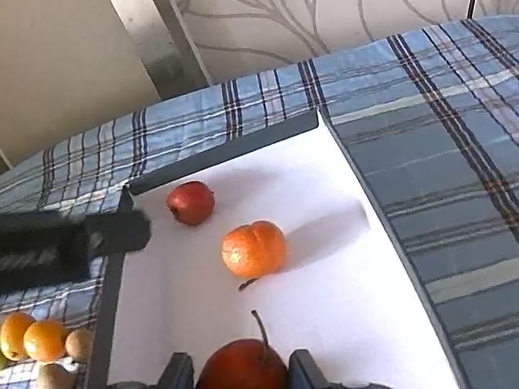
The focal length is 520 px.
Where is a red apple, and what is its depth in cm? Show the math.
Location: (192, 199)
Edge pixels: (174, 216), (209, 189)
Size in the image = sqrt((209 - 174)^2 + (216 - 189)^2) = 44 px
Actual size ≈ 3.3 cm
Depth = focal length * actual size / size in the image = 520 * 3.3 / 44 = 39.0 cm
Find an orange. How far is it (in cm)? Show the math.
Location: (254, 249)
Edge pixels: (223, 259), (286, 241)
Size in the image = sqrt((286 - 223)^2 + (259 - 241)^2) = 66 px
Actual size ≈ 4.0 cm
Depth = focal length * actual size / size in the image = 520 * 4.0 / 66 = 31.5 cm
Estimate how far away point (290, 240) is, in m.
0.344
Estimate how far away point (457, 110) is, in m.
0.388
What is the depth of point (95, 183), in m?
0.538
